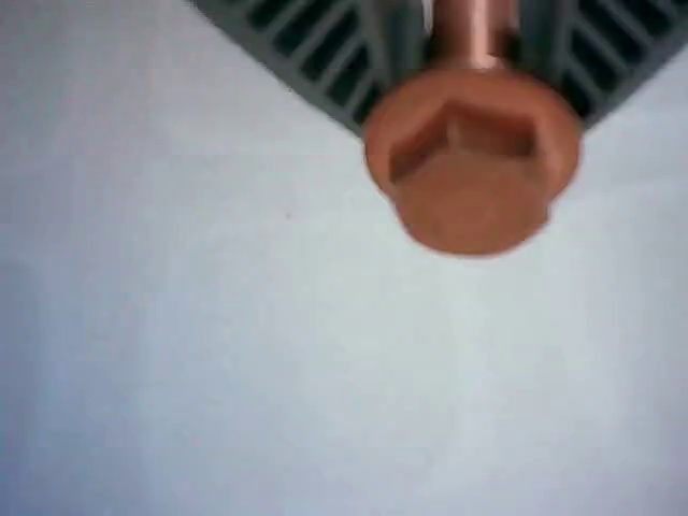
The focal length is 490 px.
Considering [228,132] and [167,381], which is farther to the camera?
[167,381]

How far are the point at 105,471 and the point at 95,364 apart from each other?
8.8 cm

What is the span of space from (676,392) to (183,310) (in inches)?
9.34

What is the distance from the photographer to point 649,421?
0.823ft

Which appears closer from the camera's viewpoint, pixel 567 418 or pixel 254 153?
pixel 254 153

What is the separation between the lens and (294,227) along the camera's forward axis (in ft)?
0.605

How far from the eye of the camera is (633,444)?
0.262m

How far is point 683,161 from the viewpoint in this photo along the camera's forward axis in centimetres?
16.8

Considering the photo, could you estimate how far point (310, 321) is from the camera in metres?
0.212

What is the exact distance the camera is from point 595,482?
0.904ft

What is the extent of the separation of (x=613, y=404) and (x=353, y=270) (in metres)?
0.155

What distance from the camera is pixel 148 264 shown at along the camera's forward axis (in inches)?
7.65

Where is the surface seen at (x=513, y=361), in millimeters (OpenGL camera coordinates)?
(83, -51, -225)

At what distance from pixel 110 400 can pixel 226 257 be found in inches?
4.31

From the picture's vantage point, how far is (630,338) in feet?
0.711

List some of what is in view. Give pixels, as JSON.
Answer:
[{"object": "held bolt", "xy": [470, 161]}]

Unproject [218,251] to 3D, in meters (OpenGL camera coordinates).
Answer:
(-0.044, 0.000, -0.191)
